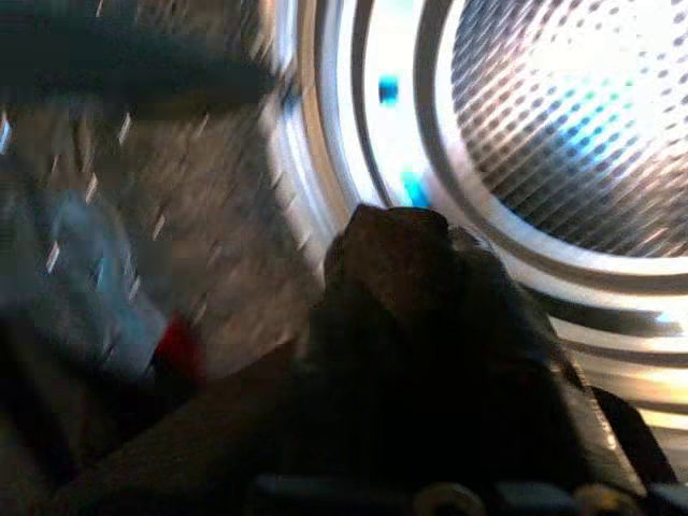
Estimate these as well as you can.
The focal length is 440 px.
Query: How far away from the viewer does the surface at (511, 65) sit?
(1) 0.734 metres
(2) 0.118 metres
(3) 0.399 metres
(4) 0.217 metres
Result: (3) 0.399 metres
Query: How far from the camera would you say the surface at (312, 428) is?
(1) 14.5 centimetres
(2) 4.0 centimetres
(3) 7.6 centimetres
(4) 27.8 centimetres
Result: (3) 7.6 centimetres
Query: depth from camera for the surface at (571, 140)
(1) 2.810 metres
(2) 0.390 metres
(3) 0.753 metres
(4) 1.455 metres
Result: (2) 0.390 metres
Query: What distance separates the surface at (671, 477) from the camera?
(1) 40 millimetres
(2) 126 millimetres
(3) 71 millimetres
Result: (3) 71 millimetres
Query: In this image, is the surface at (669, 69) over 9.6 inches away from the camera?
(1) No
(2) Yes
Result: (2) Yes
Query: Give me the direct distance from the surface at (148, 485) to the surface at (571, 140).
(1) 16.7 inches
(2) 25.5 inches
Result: (1) 16.7 inches
